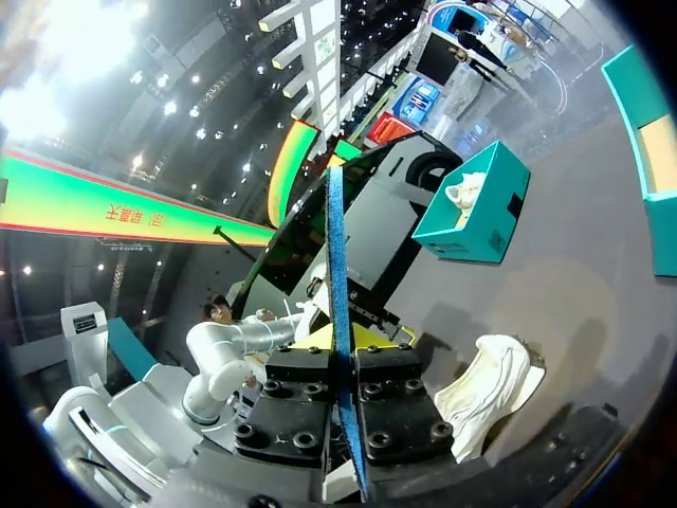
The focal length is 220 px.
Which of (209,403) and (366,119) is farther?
(366,119)

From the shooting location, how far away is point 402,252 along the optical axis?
275.8 cm

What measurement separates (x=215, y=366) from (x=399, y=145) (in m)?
3.08

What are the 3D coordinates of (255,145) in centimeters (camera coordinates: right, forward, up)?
(-243.2, 561.7, 281.3)

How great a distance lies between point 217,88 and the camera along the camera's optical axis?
3.56 m

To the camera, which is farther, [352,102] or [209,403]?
[352,102]

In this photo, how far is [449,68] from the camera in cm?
452.5

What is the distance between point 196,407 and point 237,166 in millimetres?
6233

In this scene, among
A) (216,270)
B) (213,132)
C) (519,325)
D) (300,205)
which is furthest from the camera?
(216,270)

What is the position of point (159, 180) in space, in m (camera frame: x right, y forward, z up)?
(-4.071, 3.647, 1.432)

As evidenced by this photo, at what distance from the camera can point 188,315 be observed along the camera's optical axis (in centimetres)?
512.2

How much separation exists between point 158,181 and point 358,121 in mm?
6091

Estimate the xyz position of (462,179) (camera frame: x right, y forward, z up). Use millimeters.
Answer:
(444, 708, 237)

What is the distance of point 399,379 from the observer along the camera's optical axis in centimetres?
7.5

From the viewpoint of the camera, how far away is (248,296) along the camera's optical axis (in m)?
2.79

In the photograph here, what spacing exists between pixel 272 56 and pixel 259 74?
2.018ft

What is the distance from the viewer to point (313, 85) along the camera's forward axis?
5564mm

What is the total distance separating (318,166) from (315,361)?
645.8 cm

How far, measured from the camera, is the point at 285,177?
5.93 meters

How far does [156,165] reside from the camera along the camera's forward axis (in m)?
3.42

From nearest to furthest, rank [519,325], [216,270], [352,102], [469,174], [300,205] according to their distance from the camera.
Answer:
1. [519,325]
2. [469,174]
3. [300,205]
4. [216,270]
5. [352,102]

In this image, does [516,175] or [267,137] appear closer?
[516,175]

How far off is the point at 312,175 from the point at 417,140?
12.657ft
